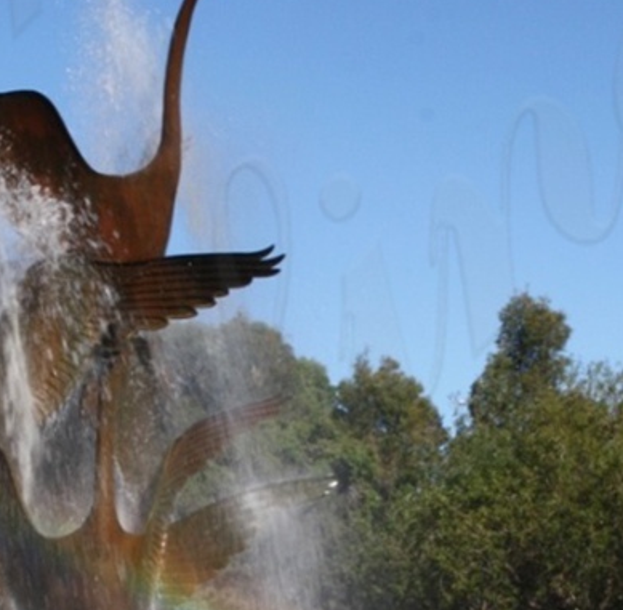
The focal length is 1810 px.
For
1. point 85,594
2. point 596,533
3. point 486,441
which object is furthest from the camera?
point 486,441

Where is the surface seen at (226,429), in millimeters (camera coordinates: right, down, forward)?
(-785, 1154, 16678)

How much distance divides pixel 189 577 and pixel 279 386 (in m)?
39.1

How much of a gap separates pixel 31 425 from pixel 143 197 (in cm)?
240

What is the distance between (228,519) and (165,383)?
210 centimetres

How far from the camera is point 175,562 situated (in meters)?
16.6

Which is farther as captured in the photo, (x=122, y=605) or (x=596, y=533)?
(x=596, y=533)

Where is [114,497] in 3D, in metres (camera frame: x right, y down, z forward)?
(-1.72, 1.68, 15.70)

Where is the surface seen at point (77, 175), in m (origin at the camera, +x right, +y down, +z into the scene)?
(-2.17, -1.20, 16.85)

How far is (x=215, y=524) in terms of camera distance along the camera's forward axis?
665 inches

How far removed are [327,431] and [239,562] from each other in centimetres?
2809

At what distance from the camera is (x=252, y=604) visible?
39.8 m

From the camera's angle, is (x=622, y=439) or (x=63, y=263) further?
(x=622, y=439)

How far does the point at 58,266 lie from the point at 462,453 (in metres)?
29.9

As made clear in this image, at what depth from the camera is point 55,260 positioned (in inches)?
646

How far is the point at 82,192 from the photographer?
16877mm

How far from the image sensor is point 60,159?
1677 cm

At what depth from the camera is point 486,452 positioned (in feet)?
145

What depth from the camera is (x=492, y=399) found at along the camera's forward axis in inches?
3014

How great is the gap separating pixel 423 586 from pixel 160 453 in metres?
22.7

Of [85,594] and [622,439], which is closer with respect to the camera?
[85,594]

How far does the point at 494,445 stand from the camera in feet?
144

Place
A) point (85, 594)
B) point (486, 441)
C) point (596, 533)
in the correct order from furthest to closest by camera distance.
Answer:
point (486, 441) → point (596, 533) → point (85, 594)
